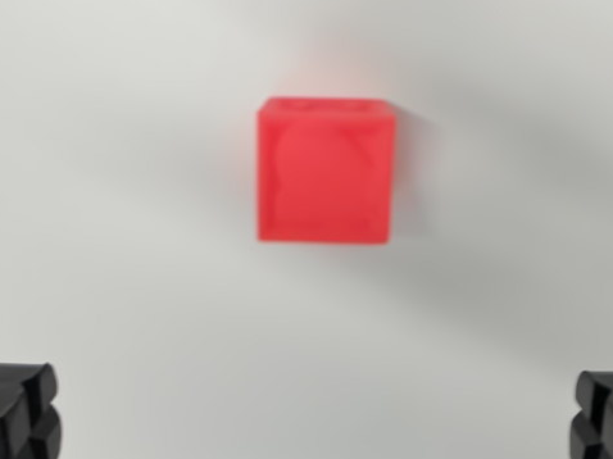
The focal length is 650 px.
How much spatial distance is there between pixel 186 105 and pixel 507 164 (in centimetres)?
15.2

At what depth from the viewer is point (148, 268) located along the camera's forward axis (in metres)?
0.328

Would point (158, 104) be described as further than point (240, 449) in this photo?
No

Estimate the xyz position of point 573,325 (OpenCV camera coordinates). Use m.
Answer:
(0.135, 0.048, 0.326)

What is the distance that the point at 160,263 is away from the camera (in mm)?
326

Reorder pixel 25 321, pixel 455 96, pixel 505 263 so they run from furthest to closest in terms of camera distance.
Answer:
pixel 25 321, pixel 505 263, pixel 455 96

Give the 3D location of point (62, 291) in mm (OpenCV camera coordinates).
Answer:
(-123, 31, 333)

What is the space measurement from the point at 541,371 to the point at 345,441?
0.110 metres

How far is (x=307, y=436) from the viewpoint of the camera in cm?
35.3

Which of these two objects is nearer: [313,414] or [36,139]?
[36,139]

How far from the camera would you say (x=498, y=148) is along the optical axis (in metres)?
0.301

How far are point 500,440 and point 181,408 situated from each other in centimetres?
17.1

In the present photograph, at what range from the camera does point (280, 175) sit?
25.7cm

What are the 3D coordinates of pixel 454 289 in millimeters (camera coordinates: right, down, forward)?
(74, 30, 323)

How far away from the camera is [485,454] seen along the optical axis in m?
0.352

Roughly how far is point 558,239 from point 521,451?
0.121 m

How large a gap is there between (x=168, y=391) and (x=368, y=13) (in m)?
0.216

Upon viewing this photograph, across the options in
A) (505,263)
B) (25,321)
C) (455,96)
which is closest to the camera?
(455,96)

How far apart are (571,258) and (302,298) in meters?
0.134

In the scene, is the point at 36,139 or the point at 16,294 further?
the point at 16,294

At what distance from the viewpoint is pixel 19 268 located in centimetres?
33.0

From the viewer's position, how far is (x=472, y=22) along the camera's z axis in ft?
0.931

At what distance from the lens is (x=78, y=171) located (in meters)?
0.314
